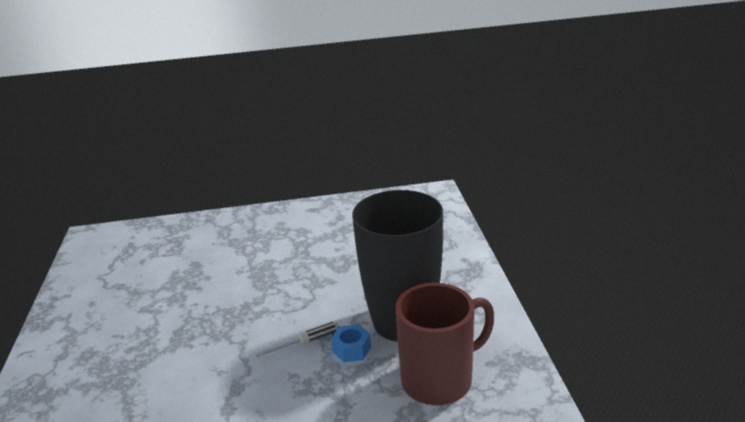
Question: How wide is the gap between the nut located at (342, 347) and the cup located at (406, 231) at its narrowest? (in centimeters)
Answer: 1.6 cm

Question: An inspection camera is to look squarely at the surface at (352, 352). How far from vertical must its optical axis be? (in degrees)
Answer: 90 deg

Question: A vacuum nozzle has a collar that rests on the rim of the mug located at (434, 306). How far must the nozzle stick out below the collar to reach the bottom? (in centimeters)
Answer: 9.4 cm

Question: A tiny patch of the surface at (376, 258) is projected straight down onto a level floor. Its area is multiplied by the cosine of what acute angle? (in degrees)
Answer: 88 deg

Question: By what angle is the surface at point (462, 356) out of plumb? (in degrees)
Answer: 1 deg

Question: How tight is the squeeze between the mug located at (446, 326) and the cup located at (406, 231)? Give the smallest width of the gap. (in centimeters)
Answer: 1.4 cm

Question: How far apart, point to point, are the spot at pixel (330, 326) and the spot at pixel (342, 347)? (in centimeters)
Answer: 5.0 cm

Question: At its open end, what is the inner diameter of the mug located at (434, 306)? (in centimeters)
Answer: 6.8 cm

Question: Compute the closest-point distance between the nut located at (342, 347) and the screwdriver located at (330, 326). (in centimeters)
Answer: 1.1 cm

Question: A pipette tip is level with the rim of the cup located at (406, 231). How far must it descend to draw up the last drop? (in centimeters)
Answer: 15.0 cm

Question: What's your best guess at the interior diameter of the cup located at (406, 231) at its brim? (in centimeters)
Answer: 9.5 cm

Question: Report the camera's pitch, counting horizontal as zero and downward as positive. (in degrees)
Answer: 30 deg

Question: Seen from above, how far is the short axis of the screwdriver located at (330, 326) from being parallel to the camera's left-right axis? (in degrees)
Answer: 66 deg

